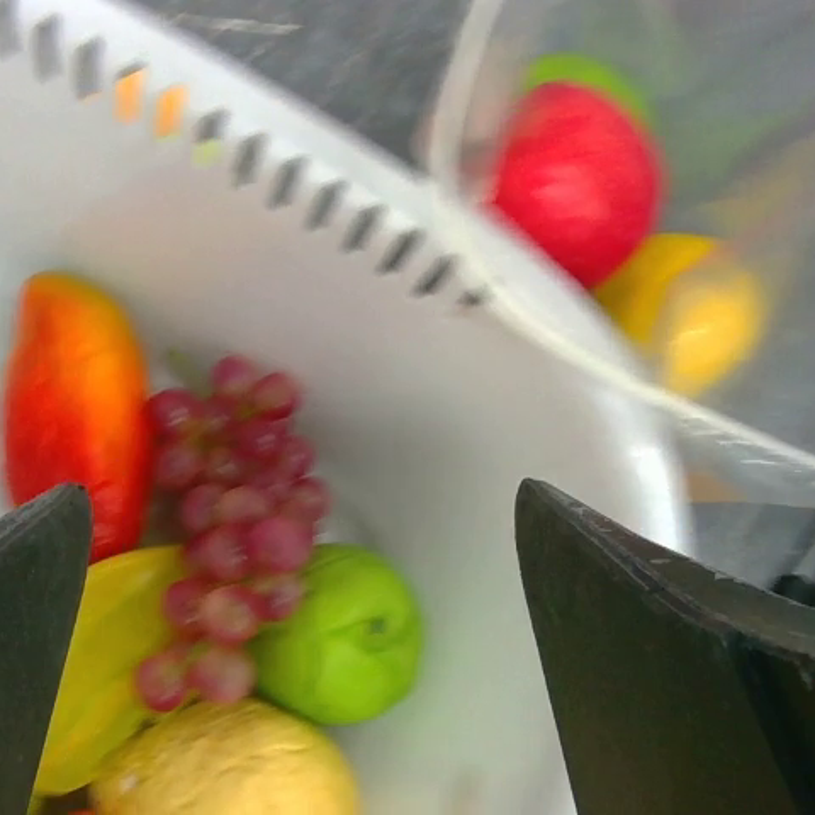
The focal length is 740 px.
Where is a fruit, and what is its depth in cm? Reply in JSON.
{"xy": [75, 382], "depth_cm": 25.8}
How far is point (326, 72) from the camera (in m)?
0.375
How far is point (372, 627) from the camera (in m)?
0.245
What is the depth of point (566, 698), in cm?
12.0
